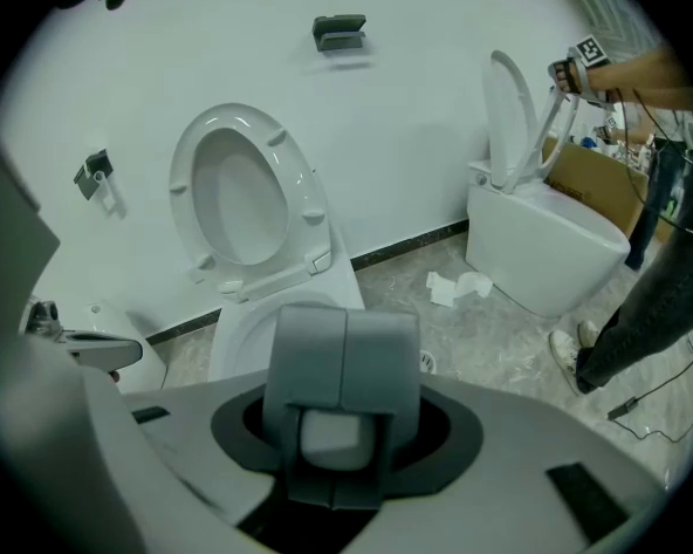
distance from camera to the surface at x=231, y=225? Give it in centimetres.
The camera is 38.7 cm from the surface at x=231, y=225.
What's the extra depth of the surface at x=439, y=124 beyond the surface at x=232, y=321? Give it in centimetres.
The surface at x=439, y=124 is 19.3 cm farther back.
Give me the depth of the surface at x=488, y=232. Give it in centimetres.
Close to 61.1 cm.
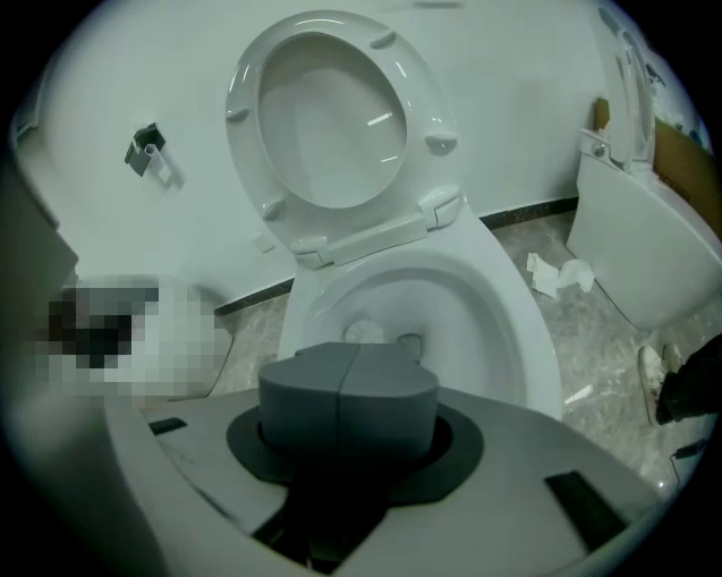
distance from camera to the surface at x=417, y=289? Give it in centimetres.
The camera is 35.2 cm from the surface at x=417, y=289.
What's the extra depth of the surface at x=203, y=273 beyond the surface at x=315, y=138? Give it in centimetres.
The surface at x=203, y=273 is 62.0 cm farther back.
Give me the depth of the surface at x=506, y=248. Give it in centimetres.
Close to 61.1 cm.
